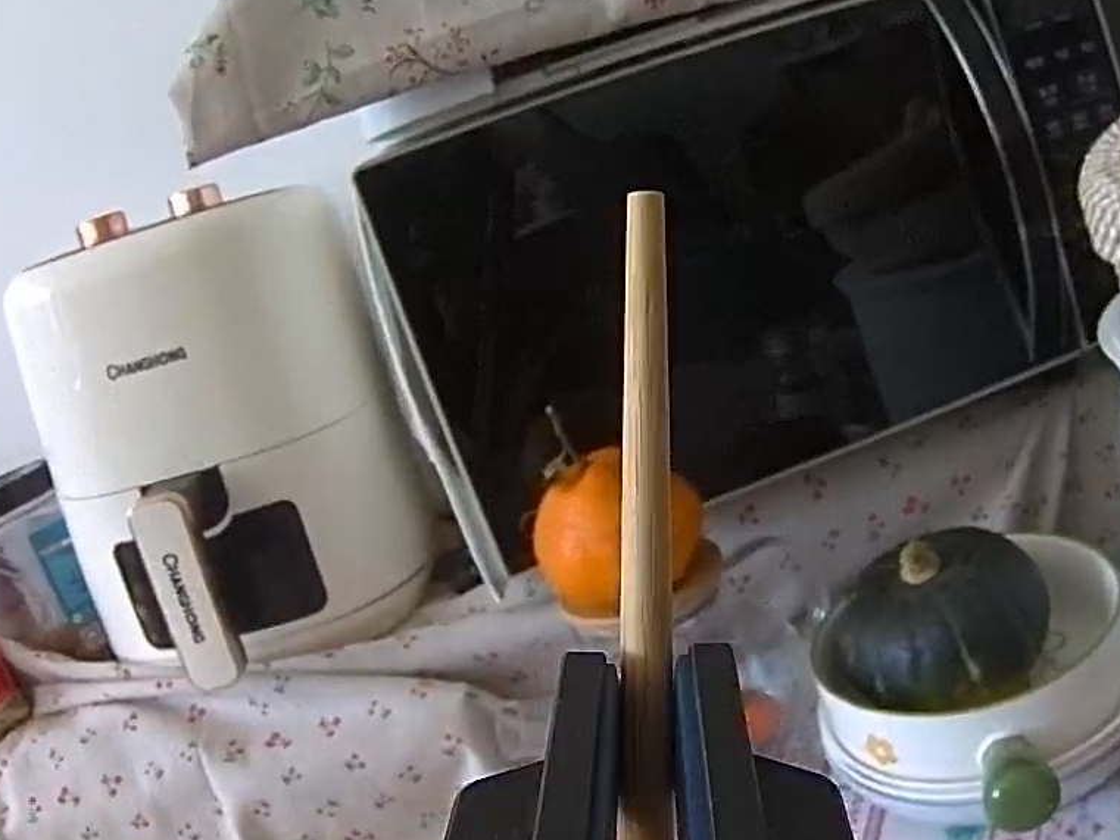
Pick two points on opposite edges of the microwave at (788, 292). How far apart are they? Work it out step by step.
Actual span ≈ 26.1 cm
Opposite edges: (680, 24), (850, 446)
Span in pixels = √((850 − 680)² + (446 − 24)²) = 455 px
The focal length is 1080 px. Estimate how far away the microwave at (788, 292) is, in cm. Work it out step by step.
Depth = focal length × actual span ÷ span in pixels = 1080 × 26.1 ÷ 455 = 62.0 cm
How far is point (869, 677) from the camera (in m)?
0.464
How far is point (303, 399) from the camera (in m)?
0.642
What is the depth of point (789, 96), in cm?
57.7
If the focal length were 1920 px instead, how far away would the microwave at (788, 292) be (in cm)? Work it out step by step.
Depth = focal length × actual span ÷ span in pixels = 1920 × 26.1 ÷ 455 = 110.1 cm
